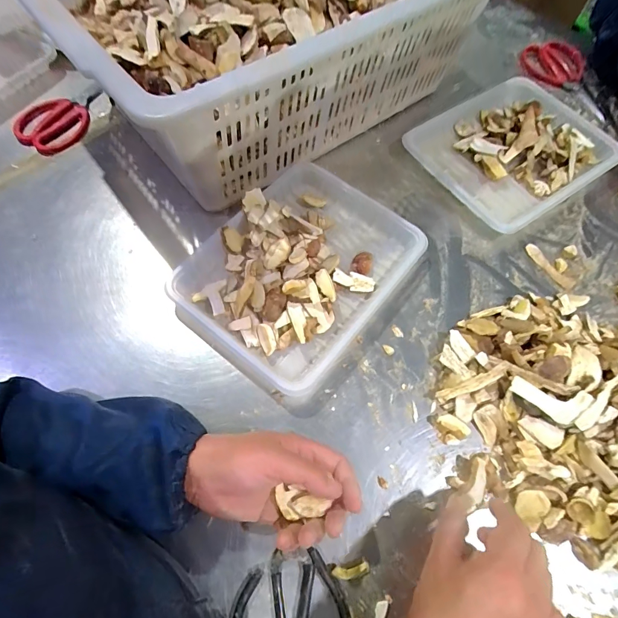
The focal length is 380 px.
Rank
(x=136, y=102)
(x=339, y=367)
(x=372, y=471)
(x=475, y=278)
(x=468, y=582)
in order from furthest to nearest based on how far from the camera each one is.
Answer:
(x=475, y=278), (x=339, y=367), (x=372, y=471), (x=136, y=102), (x=468, y=582)

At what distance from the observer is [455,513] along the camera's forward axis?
1.026 feet

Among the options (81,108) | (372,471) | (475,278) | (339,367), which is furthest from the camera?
(81,108)

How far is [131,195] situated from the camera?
511 mm

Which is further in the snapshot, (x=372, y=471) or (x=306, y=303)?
(x=306, y=303)

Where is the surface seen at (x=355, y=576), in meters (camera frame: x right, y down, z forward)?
(0.041, 0.236, 0.334)

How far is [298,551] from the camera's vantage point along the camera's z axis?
335 mm

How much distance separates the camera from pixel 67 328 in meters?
0.429

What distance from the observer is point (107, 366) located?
41.1 cm

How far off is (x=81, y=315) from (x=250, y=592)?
337 mm

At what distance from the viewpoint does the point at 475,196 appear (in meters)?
0.538

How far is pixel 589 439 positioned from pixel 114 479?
42.9 centimetres

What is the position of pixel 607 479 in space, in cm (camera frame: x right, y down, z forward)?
(27.7, 15.9, 35.8)

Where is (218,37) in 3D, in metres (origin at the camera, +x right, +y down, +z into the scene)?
(-0.097, -0.290, 0.411)

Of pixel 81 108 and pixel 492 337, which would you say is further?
pixel 81 108

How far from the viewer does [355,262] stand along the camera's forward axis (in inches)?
18.25

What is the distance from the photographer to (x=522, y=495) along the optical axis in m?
0.356

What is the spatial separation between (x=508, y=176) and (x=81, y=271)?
58.1 centimetres

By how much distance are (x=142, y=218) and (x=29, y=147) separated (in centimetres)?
22.1

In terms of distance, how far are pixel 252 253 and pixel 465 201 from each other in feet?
0.999

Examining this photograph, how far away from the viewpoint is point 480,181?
1.815 ft

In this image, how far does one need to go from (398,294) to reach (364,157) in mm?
232

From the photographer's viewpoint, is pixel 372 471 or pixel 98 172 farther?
pixel 98 172
